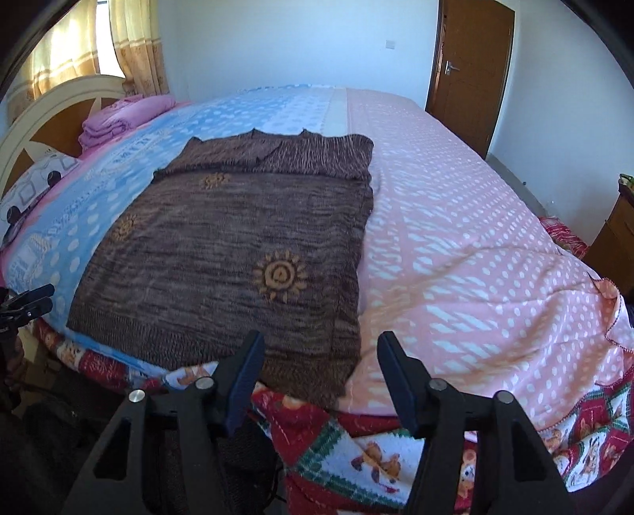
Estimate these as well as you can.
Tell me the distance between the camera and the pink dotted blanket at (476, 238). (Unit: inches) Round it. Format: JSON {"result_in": 11}
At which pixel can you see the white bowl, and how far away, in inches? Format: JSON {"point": null, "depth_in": null}
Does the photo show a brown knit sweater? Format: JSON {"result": true}
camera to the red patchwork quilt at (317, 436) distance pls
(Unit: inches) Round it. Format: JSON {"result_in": 5}
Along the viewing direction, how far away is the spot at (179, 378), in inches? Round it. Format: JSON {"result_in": 7}
